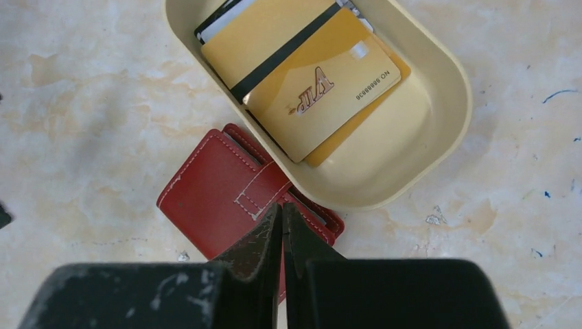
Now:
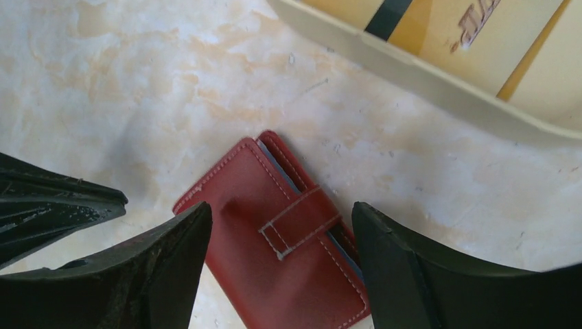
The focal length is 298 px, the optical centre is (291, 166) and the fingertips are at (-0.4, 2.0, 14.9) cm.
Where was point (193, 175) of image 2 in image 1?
[156, 188]
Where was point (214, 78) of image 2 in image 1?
[163, 105]
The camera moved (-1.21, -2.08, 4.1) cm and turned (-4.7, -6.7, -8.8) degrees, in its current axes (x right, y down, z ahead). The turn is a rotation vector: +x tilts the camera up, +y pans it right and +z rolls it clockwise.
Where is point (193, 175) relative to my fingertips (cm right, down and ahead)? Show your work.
Same point in image 1: (156, 188)
Lens distortion: small
Without the rotation = (156, 188) rotated by (4.7, 6.7, 8.8) degrees = (196, 146)
Shift in y = 146 - 175 = -29 px
Pixels from centre = 146 - 166 = -20 px
Depth = (focal length * move down - pixels from centre * move ahead) / shift = (298 * (-2.08) - (-20) * 4.1) / (-29) = (-619.84 - (-82)) / (-29) = -537.84 / (-29) = 18.5 cm
Right of the camera = (x - centre x) * depth / focal length = (193 - 291) * 18.5 / 298 = -6.1 cm
Down from the camera = (y - centre y) * depth / focal length = (175 - 166) * 18.5 / 298 = 0.6 cm
From the fingertips = (right, down, depth) - fingertips = (-6.1, 0.6, 18.5) - (-0.4, 2.0, 14.9) = (-5.7, -1.4, 3.6) cm
Between the fingers? no
